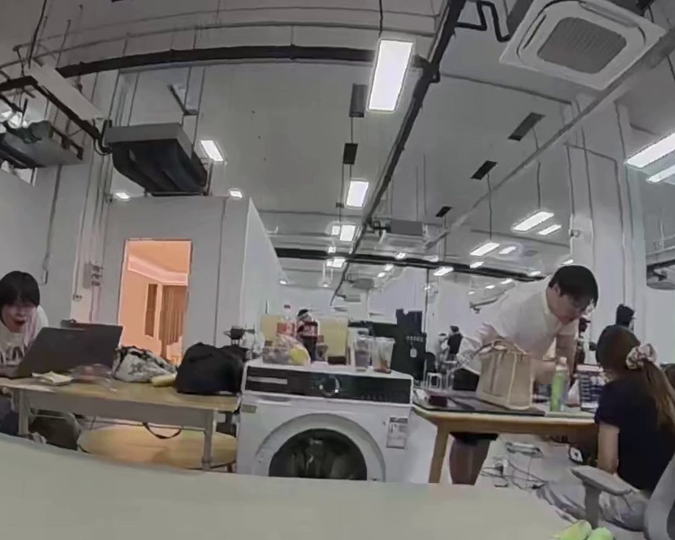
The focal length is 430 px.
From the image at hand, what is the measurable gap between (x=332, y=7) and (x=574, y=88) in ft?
13.399

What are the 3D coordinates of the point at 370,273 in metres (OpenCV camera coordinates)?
(0.672, 0.066, 8.926)

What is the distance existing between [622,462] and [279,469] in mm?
1197

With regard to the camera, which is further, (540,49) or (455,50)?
(455,50)

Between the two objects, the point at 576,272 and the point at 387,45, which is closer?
the point at 576,272

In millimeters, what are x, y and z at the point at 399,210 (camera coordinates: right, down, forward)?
(1317, -1289, 9215)

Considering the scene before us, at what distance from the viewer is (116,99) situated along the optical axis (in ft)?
19.259

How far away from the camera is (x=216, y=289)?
20.952ft

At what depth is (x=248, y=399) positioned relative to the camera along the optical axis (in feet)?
4.548

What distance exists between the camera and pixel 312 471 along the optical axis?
141.0 centimetres

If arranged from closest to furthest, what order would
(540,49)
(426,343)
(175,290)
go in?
(540,49) < (175,290) < (426,343)

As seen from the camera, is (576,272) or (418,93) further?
(418,93)

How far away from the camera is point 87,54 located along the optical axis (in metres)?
5.145

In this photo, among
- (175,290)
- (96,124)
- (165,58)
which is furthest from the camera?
(175,290)

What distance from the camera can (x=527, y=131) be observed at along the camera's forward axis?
25.488ft

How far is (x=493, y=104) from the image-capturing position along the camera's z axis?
7.158m

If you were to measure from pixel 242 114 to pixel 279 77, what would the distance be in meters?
1.300

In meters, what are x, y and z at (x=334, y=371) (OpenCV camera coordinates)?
(-0.006, 0.341, 1.444)

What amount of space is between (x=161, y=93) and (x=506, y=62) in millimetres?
5876

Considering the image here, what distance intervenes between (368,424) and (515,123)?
7754mm

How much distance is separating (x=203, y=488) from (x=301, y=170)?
27.566ft

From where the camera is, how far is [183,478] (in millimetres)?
944

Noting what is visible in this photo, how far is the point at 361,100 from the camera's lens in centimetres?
743.6
